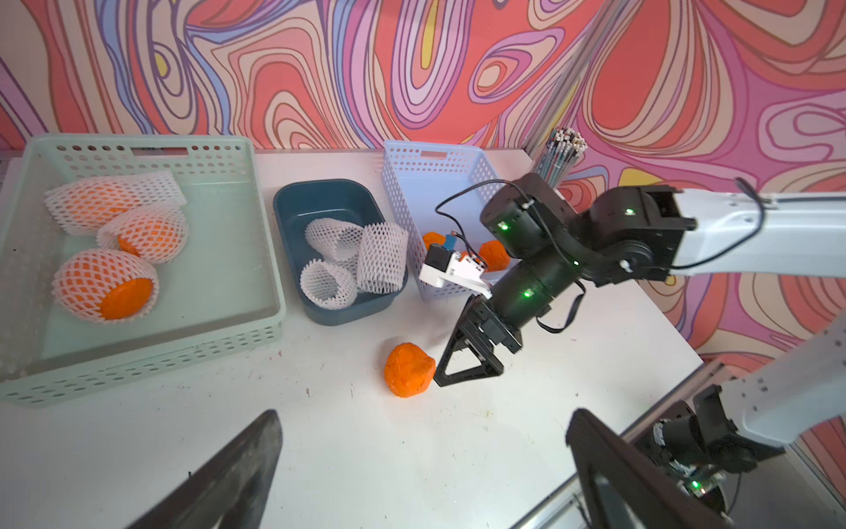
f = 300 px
Find the orange near (410, 366) in the image. Is the pale green basket near (218, 311) to the right or left of it? left
Suppose the fingers open to 10 cm. Is the orange near (410, 366) narrow enough to slip between them? yes
